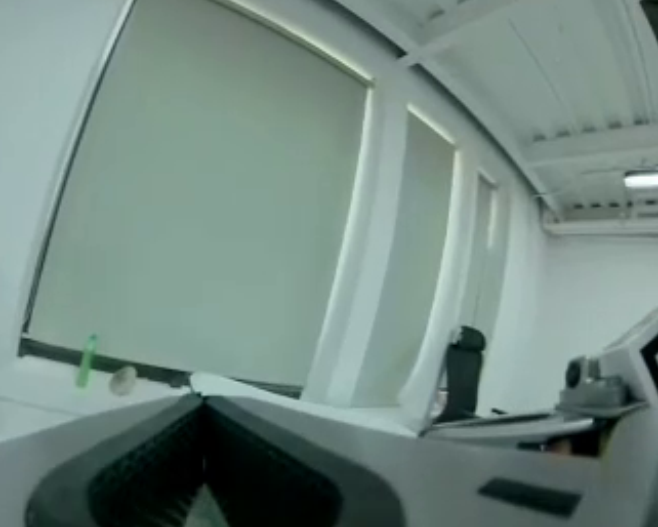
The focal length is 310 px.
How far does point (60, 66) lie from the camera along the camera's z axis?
768 millimetres

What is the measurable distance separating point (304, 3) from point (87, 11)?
1.249 meters

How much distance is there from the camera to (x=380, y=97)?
1.989m

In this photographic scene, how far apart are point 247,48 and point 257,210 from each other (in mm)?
924

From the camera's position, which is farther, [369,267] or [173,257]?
[369,267]

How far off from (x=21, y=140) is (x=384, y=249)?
6.342 ft

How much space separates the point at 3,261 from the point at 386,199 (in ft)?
6.552

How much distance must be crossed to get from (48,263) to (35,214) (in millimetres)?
287

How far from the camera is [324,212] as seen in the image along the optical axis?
1.840m

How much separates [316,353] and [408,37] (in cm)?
201.7

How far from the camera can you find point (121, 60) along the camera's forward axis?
1.062 meters

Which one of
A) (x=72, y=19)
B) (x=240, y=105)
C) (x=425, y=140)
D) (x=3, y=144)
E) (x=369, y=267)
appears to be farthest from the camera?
(x=425, y=140)

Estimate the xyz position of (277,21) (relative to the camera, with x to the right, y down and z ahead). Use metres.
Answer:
(-0.185, -1.406, 1.539)

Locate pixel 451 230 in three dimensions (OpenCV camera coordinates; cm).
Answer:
(97.5, -24.6, 258.0)

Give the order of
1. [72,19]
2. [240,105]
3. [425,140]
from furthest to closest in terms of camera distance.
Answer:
1. [425,140]
2. [240,105]
3. [72,19]

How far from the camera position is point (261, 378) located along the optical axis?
166.3cm

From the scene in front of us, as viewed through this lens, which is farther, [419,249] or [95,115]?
[419,249]

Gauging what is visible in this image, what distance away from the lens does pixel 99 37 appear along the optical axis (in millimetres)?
857

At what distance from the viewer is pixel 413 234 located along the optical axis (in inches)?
89.98

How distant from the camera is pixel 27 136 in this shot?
2.362 feet

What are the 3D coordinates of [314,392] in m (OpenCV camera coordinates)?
(-0.053, 0.765, 1.840)

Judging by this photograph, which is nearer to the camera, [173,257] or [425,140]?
[173,257]

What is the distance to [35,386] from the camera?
809 mm
